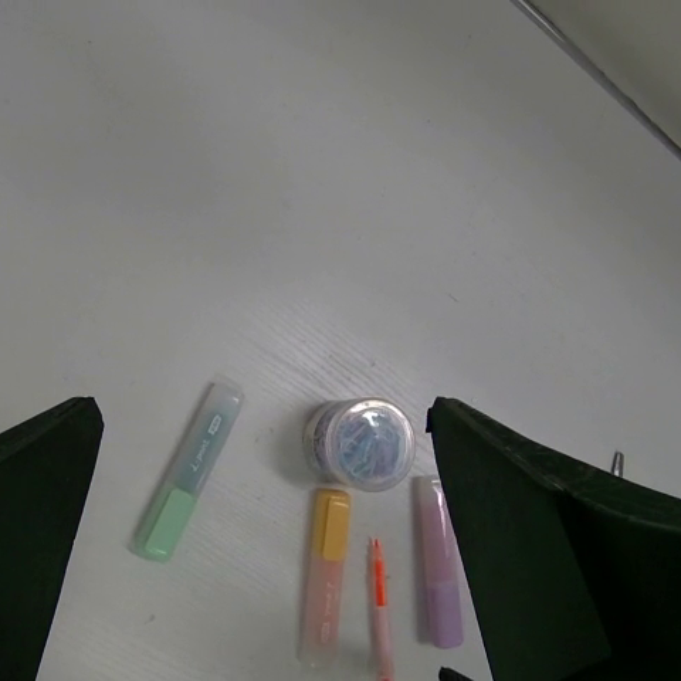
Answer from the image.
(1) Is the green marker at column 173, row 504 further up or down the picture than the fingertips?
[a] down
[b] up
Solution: a
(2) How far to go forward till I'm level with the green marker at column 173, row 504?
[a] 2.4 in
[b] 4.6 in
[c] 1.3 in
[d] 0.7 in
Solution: a
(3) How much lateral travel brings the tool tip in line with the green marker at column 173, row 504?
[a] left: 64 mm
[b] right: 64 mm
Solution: a
